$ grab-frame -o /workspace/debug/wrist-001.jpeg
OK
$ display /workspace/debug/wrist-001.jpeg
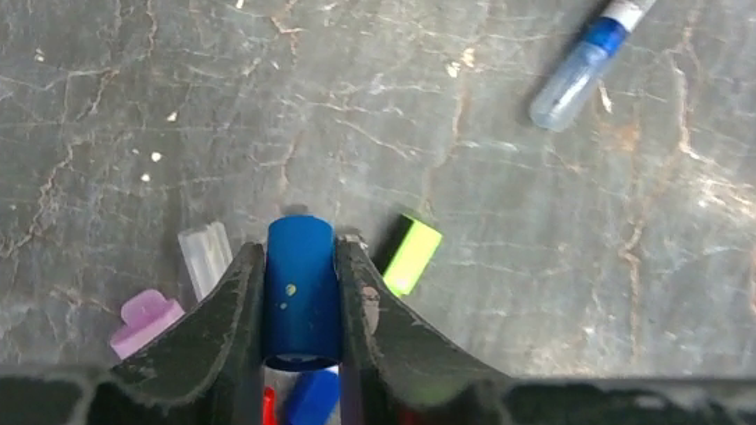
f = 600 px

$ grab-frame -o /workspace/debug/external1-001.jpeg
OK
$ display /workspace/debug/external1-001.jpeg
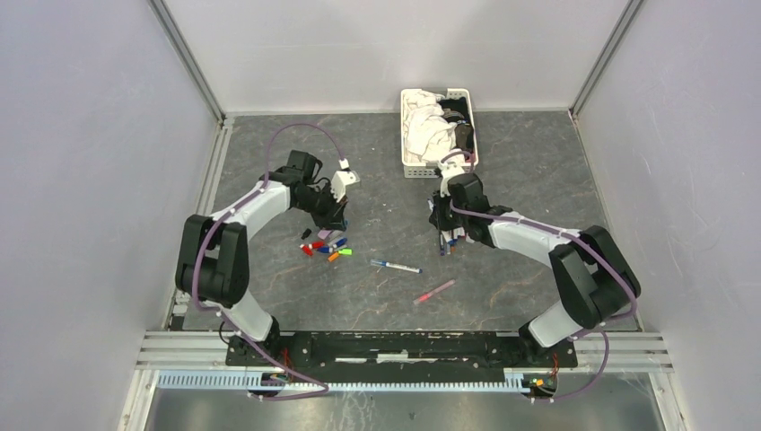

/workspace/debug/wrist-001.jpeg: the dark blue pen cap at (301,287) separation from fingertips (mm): 27
